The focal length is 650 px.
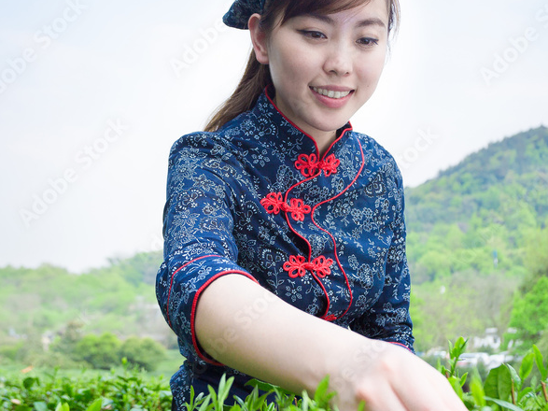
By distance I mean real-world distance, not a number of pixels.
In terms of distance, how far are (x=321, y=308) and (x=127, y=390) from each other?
0.66 metres

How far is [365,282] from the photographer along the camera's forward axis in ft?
3.69

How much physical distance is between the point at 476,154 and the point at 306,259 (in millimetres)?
9751

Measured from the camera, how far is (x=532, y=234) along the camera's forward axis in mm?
9091

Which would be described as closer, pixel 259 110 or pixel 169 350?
pixel 259 110

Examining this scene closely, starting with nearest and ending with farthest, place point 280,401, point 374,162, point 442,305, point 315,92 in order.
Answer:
1. point 280,401
2. point 315,92
3. point 374,162
4. point 442,305

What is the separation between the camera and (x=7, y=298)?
37.4 ft

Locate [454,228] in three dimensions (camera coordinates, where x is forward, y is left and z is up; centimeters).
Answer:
(898, -250, -32)

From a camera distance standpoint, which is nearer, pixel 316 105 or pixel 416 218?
pixel 316 105

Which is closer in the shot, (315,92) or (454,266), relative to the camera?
(315,92)

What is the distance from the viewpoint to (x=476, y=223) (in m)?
9.14

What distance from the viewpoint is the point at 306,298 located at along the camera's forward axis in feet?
3.45

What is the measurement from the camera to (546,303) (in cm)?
845

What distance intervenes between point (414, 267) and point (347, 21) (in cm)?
836

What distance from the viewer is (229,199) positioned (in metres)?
0.99

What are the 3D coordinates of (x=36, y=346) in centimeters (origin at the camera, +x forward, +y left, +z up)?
(1041, 379, -225)

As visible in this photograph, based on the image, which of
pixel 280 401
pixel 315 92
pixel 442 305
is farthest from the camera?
pixel 442 305

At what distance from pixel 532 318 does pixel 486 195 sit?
6.53 feet

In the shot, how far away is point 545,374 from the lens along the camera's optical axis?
1.86 ft

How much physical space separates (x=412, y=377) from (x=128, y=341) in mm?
10191

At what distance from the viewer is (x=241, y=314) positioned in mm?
541

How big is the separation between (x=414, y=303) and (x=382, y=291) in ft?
26.1

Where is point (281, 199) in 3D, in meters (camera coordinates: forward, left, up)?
(1.09, -0.01, 0.01)
